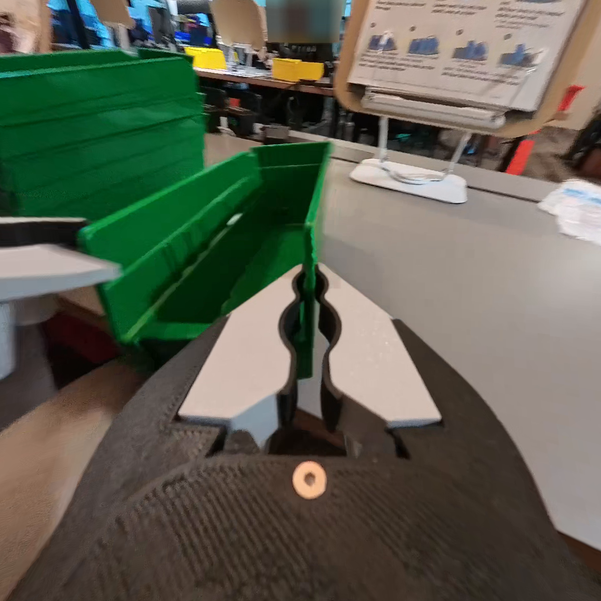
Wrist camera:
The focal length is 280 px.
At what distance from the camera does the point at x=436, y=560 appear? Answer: 42 mm.
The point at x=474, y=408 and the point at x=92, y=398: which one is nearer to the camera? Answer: The point at x=474, y=408.
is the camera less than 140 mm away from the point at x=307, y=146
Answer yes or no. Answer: No.
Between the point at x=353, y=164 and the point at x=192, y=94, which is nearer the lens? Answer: The point at x=192, y=94.
